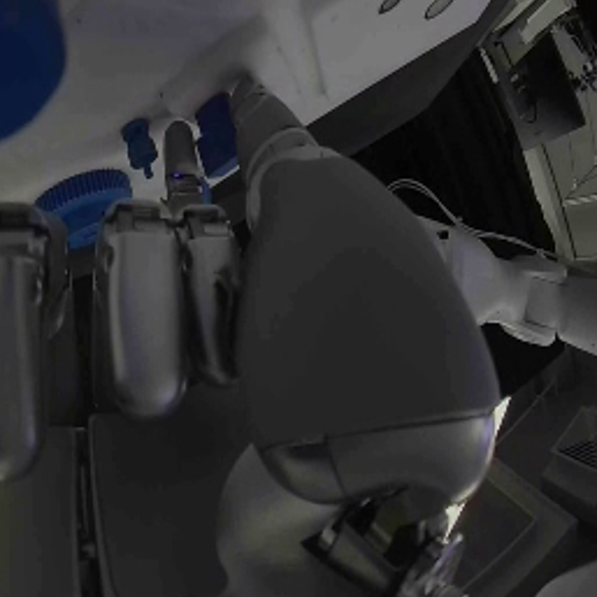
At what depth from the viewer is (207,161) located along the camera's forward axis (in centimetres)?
12.4

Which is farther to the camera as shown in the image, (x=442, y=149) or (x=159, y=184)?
(x=442, y=149)

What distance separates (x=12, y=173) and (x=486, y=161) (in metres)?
1.487

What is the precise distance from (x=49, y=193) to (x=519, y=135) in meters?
1.605

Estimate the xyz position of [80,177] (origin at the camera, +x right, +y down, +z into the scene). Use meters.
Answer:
(-0.111, -0.044, 0.126)

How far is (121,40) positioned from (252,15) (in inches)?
1.91

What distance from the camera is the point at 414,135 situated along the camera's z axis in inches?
47.48

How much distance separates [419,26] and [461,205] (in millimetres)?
1252

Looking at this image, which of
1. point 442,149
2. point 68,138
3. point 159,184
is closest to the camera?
point 68,138

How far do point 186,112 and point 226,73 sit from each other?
2.4 centimetres

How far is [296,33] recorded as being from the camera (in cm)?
11.4

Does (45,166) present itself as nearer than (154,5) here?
No

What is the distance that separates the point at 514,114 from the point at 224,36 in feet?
5.080

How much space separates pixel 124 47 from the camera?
72mm

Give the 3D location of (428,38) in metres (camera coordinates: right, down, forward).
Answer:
(0.104, -0.145, 0.186)

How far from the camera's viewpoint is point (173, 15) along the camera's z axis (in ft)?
0.235

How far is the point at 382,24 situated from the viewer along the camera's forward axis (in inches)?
5.13

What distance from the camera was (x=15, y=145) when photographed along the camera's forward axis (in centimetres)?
7.7

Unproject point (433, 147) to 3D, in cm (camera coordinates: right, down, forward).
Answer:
(59.1, -48.0, 120.1)

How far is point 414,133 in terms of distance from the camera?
120.3 centimetres

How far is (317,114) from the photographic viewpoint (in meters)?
0.238

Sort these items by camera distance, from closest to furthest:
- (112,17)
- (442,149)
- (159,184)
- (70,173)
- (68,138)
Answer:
1. (112,17)
2. (68,138)
3. (70,173)
4. (159,184)
5. (442,149)

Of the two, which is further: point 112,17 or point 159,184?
point 159,184
